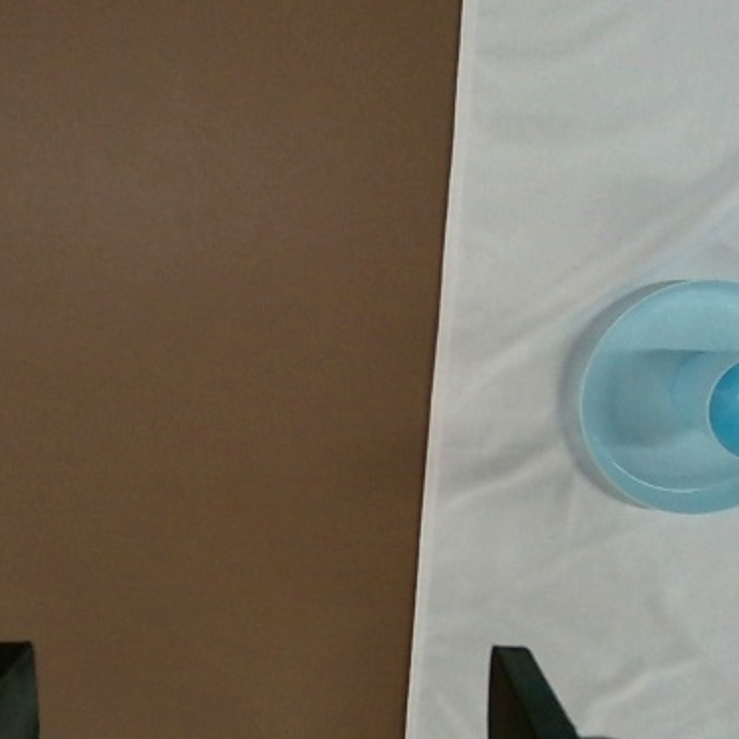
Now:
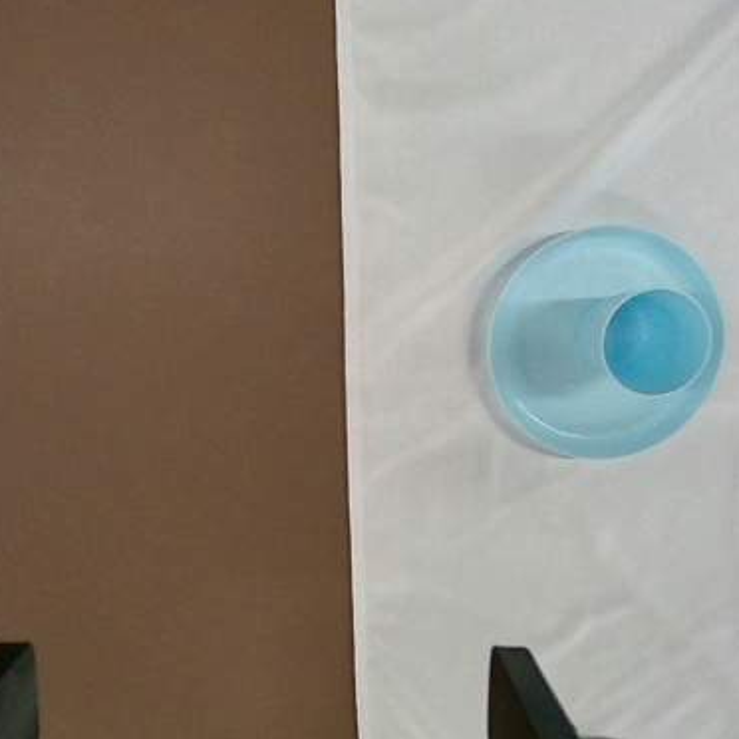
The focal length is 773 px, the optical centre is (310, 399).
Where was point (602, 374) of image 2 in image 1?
[697, 429]
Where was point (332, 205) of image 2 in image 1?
[436, 233]
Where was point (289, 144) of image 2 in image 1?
[398, 166]
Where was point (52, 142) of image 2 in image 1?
[156, 143]
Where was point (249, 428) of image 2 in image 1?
[327, 449]
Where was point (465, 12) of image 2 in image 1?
[594, 48]
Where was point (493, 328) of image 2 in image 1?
[587, 372]
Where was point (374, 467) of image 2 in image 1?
[449, 500]
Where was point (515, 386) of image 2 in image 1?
[602, 432]
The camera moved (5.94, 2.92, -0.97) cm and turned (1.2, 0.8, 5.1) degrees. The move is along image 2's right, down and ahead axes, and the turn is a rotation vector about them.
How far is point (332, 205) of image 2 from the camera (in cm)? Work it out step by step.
Match in image 1: (436, 233)
Lens distortion: small
Without the rotation = (436, 233) rotated by (-1.2, -0.8, -5.1) degrees = (410, 240)
Disparity in x = 410 - 332 = 78 px
Pixels from centre = 410 - 310 = 100 px
Depth = (focal length * move right - pixels from centre * move ahead) / disparity = (773 * 5.94 - 100 * (-0.97)) / 78 = (4591.62 - (-97)) / 78 = 4688.62 / 78 = 60.1 cm
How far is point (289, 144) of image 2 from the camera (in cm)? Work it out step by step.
Match in image 1: (398, 166)
Lens distortion: small
Without the rotation = (398, 166) rotated by (-1.2, -0.8, -5.1) degrees = (366, 177)
Disparity in x = 366 - 289 = 77 px
Pixels from centre = 366 - 310 = 56 px
Depth = (focal length * move right - pixels from centre * move ahead) / disparity = (773 * 5.94 - 56 * (-0.97)) / 77 = (4591.62 - (-54.32)) / 77 = 4645.94 / 77 = 60.3 cm
